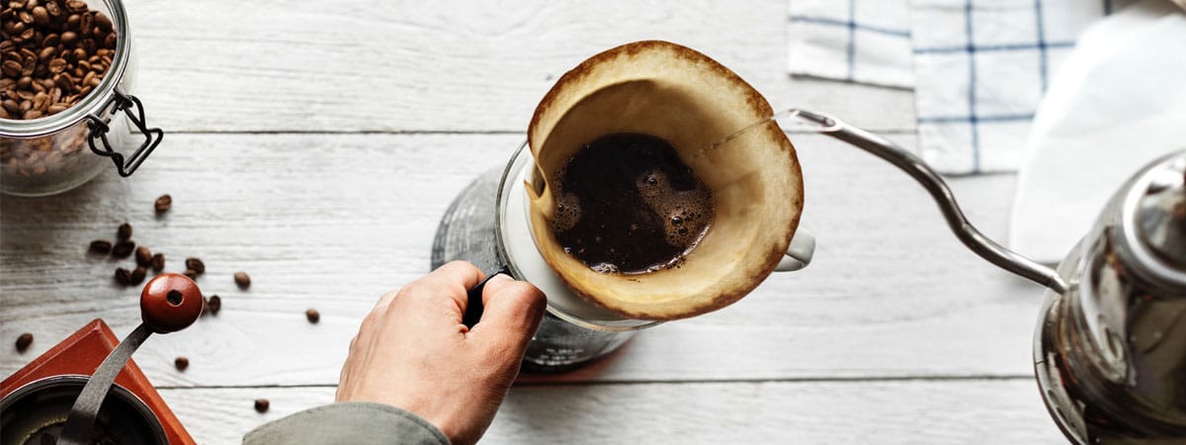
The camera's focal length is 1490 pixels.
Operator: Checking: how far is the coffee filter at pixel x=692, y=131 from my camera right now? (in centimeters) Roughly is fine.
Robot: Roughly 76cm.
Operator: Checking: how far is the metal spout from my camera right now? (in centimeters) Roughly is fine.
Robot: Roughly 69cm.
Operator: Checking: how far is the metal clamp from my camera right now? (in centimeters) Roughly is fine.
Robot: Roughly 86cm.
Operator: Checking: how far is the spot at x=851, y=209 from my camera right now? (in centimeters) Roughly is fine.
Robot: Roughly 100cm.
